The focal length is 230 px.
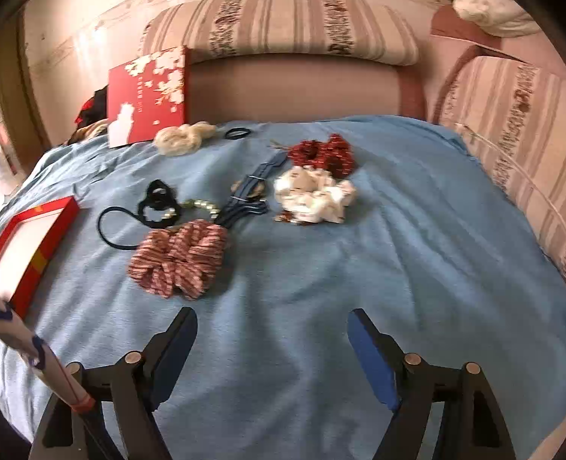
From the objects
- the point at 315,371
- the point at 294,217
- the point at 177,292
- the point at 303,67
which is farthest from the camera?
the point at 303,67

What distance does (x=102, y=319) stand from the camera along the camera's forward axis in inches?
6.23

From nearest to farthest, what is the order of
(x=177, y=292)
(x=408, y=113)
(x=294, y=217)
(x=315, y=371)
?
(x=315, y=371)
(x=177, y=292)
(x=294, y=217)
(x=408, y=113)

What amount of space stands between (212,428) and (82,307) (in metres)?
0.182

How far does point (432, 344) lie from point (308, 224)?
174 millimetres

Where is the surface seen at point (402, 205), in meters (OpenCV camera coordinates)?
(0.148, -0.032, 0.259)

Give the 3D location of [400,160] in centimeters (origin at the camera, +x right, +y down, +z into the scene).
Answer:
(20.6, -12.4, 35.6)

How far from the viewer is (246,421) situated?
11.2 cm

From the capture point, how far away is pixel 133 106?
42.3 cm

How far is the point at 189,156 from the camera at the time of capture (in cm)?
37.7

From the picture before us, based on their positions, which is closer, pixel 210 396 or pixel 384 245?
pixel 210 396

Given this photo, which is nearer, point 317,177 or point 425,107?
point 317,177

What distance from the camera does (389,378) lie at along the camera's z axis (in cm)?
6.0

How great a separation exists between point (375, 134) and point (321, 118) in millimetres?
157

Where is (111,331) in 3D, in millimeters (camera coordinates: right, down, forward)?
(-155, 89, 152)

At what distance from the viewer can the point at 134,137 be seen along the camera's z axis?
1.500 ft

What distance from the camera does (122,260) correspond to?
21.3 centimetres

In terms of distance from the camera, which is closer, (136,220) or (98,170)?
(136,220)

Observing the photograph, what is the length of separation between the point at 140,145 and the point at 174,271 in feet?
1.434

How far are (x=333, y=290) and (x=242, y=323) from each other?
0.081 m

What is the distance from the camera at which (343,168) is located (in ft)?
1.003

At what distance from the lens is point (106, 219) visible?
262 mm

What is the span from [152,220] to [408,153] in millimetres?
438
